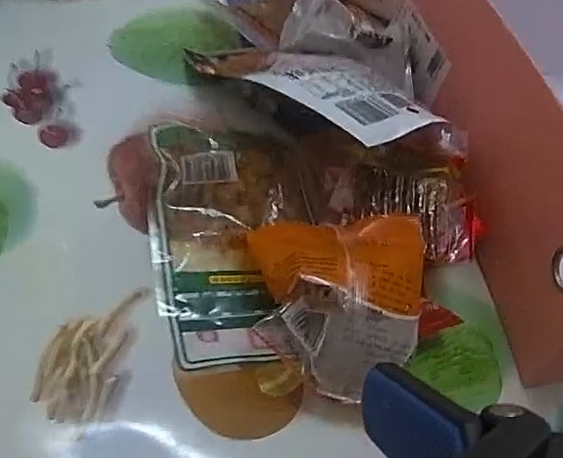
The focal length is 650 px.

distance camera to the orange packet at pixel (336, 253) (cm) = 33.1
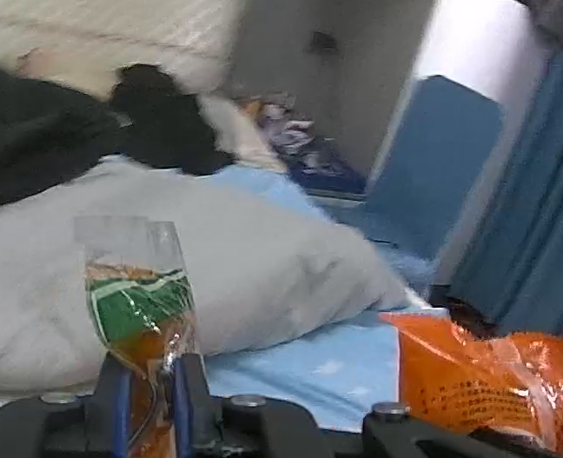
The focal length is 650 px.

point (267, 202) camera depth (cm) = 113.6
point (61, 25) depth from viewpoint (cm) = 184.5
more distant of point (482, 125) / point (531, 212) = point (531, 212)
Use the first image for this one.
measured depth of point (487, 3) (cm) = 39.6
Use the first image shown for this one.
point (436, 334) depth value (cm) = 37.3
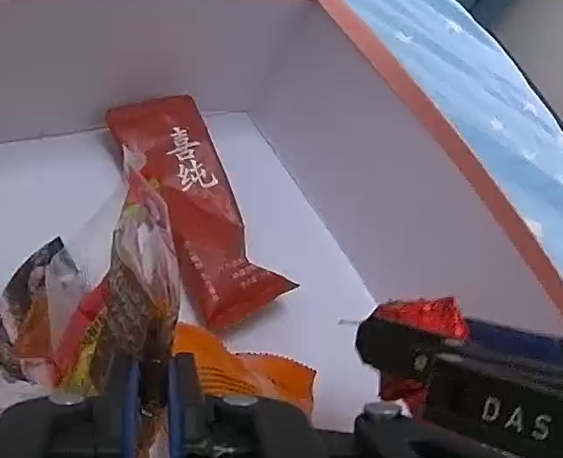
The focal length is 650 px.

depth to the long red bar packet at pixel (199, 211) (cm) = 36.1
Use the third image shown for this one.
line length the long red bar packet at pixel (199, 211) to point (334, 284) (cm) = 10.2
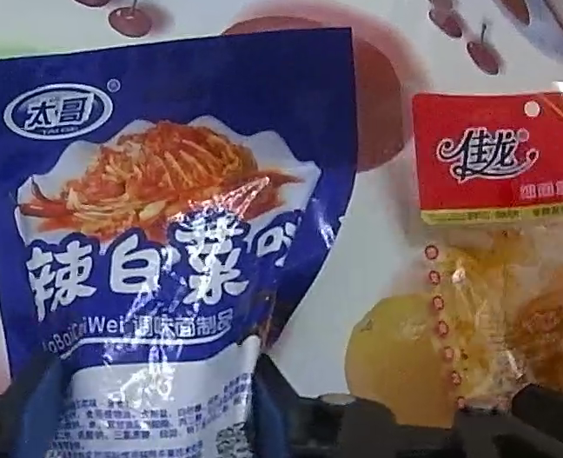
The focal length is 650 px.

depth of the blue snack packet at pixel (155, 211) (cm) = 16.8
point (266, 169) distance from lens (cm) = 17.8
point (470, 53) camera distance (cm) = 31.7
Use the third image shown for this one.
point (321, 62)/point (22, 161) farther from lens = point (321, 62)
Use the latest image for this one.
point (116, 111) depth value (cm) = 17.5
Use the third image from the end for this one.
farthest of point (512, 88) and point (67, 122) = point (512, 88)
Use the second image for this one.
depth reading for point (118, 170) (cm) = 100.7
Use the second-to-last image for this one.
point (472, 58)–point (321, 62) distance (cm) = 42.2
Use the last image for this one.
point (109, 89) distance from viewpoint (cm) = 17.6
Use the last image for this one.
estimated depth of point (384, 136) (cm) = 26.3
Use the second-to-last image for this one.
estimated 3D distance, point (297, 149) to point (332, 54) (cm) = 7.2
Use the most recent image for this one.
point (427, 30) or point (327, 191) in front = point (327, 191)
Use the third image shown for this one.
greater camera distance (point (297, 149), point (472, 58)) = point (472, 58)
